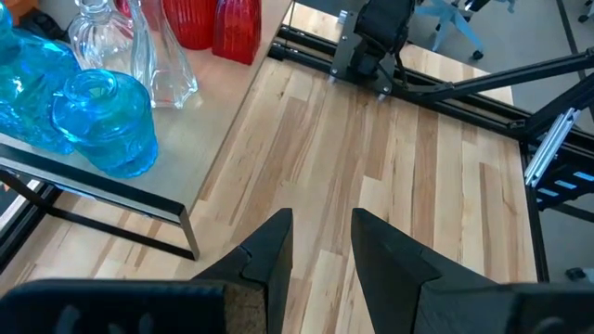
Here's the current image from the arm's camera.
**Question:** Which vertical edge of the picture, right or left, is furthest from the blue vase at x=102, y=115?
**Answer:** right

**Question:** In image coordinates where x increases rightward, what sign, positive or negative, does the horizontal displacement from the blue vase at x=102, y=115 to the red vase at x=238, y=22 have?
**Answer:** positive

